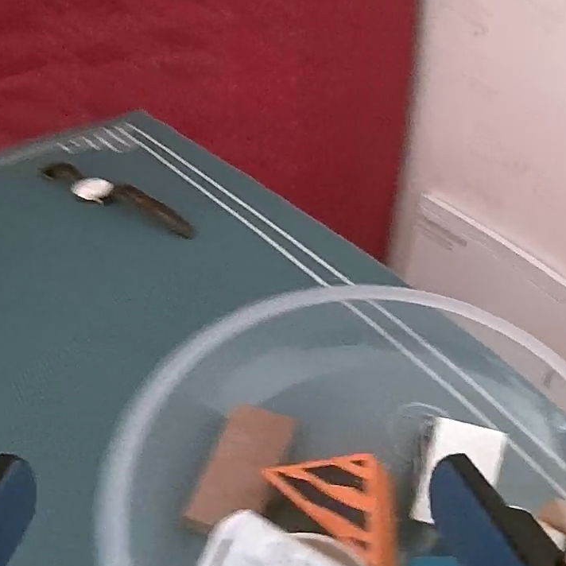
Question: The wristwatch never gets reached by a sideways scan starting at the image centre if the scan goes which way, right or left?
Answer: right

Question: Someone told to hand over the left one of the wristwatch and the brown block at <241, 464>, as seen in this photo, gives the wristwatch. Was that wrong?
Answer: no

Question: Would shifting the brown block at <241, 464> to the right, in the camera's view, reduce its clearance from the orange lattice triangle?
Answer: yes

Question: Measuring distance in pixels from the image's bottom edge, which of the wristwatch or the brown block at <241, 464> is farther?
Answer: the wristwatch

